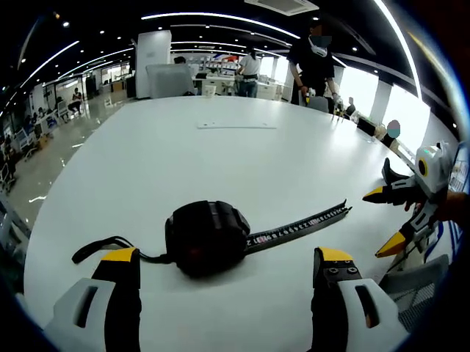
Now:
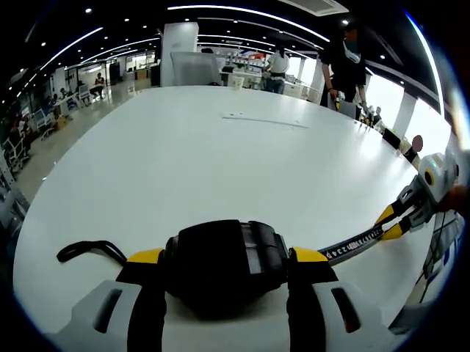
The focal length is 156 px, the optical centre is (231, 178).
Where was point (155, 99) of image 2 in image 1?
[134, 114]
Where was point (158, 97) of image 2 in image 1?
[137, 112]
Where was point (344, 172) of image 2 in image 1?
[308, 164]
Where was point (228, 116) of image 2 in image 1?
[202, 126]
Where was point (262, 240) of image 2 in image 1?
[223, 210]
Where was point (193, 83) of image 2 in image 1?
[169, 94]
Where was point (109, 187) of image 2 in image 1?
[110, 197]
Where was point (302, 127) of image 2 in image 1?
[271, 128]
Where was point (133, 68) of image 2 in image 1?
[108, 80]
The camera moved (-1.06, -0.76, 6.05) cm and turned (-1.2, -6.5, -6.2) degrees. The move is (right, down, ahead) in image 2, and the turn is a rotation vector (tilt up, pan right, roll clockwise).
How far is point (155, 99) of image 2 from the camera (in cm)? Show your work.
In image 1: (134, 114)
Lens distortion: too large to triangulate
Depth ≈ 58.1 cm
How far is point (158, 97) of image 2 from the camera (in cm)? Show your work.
In image 1: (137, 112)
Lens distortion: too large to triangulate
Depth ≈ 60.1 cm
